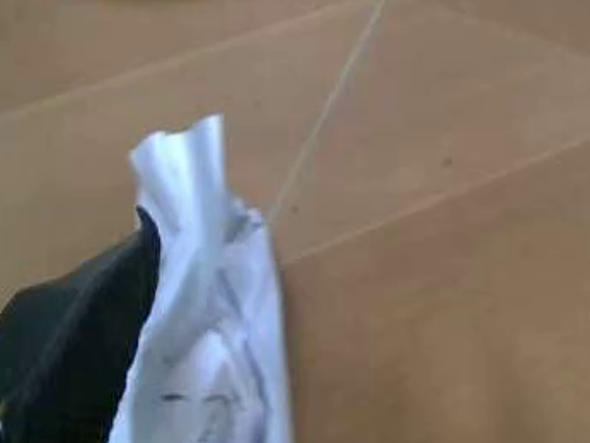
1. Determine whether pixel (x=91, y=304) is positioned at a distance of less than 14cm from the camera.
yes
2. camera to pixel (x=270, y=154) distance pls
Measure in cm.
31.6cm
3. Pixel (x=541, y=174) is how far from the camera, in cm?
28.8cm
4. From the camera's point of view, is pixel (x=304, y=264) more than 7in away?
yes
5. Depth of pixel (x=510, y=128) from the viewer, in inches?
12.1in
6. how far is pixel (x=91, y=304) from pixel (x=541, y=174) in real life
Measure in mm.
259mm
